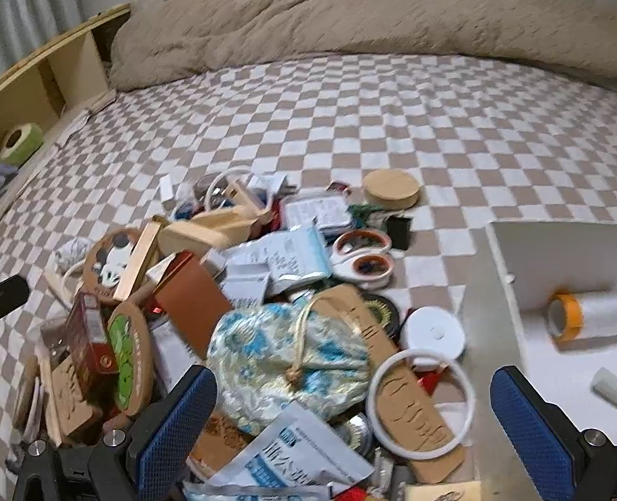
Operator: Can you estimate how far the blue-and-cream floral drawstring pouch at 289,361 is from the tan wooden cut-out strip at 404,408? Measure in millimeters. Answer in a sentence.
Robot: The actual distance between the tan wooden cut-out strip at 404,408 and the blue-and-cream floral drawstring pouch at 289,361 is close to 83 mm.
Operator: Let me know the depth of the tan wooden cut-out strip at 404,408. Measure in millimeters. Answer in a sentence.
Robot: The tan wooden cut-out strip at 404,408 is at a depth of 187 mm.
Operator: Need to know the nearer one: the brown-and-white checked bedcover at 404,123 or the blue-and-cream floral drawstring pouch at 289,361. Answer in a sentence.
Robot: Of the brown-and-white checked bedcover at 404,123 and the blue-and-cream floral drawstring pouch at 289,361, the lower depth value goes to the blue-and-cream floral drawstring pouch.
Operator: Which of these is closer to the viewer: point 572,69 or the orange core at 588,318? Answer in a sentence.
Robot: Between point 572,69 and the orange core at 588,318, the one closer to the camera is the orange core at 588,318.
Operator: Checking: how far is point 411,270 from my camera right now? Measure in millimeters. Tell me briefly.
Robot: The camera sees point 411,270 at a depth of 283 mm.
